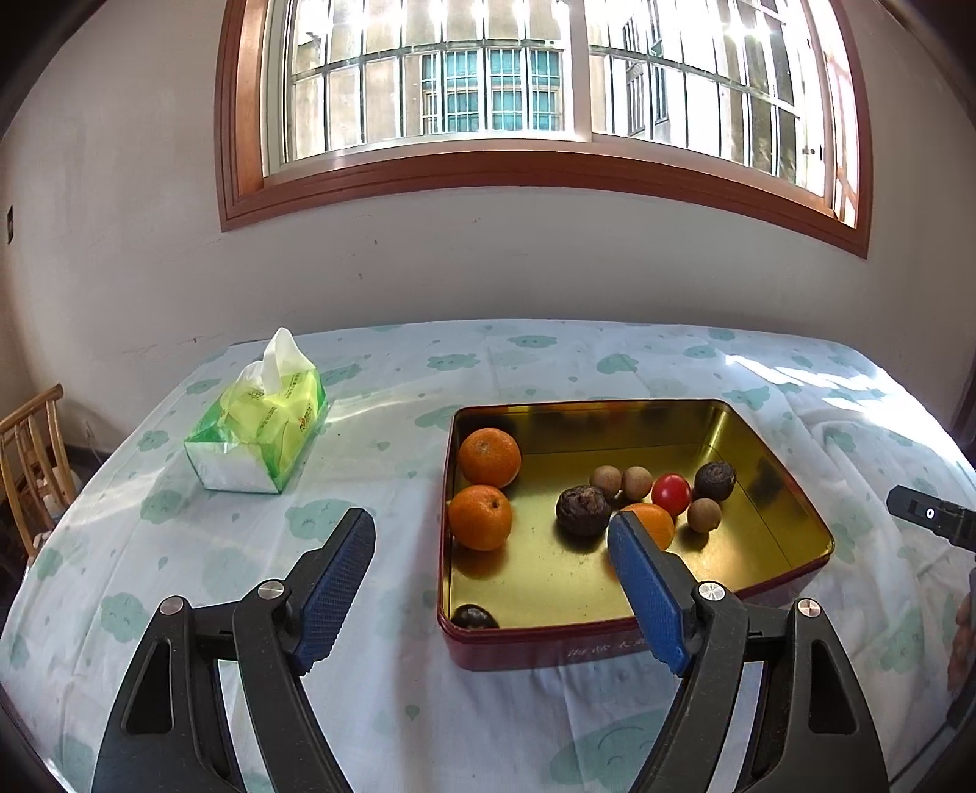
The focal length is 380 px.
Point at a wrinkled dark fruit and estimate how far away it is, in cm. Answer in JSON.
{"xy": [584, 510], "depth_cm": 23.0}
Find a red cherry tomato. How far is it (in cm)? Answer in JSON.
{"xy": [672, 494], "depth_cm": 23.3}
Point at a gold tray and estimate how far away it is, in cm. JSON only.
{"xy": [543, 579], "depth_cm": 20.9}
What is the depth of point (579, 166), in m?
0.534
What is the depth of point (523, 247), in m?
0.627
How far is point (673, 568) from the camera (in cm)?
7.9
